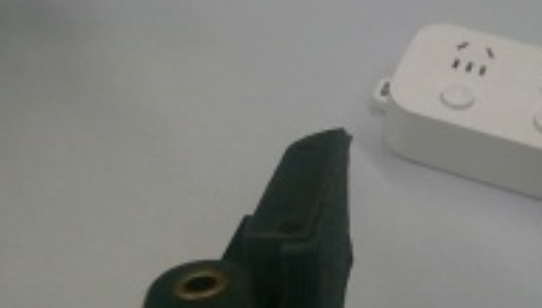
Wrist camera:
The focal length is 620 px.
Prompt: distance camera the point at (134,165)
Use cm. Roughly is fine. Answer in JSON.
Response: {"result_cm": 29}

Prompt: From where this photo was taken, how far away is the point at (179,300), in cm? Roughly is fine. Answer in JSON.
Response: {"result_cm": 7}

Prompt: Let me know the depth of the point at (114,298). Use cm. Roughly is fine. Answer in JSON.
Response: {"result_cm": 25}

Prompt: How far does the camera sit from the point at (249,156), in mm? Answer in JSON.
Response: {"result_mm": 289}

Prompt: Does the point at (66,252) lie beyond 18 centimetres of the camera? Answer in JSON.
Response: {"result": true}

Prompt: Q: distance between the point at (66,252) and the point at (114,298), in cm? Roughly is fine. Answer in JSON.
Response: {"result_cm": 3}

